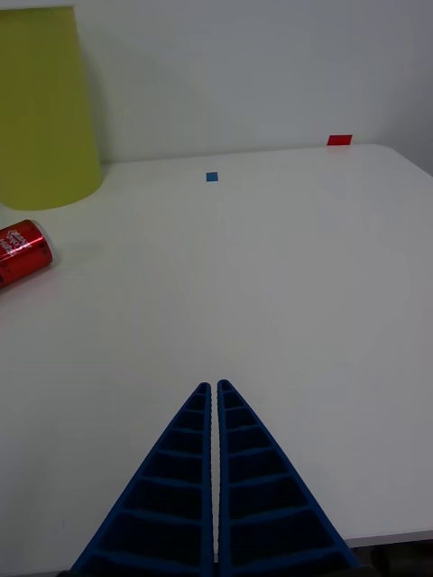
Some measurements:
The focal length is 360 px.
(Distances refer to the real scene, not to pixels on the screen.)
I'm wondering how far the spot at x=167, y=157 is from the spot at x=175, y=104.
9.3 centimeters.
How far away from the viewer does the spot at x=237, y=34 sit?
54.1 centimeters.
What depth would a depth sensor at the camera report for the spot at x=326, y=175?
55.8 centimeters.
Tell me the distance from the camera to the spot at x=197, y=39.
54.0 centimeters.
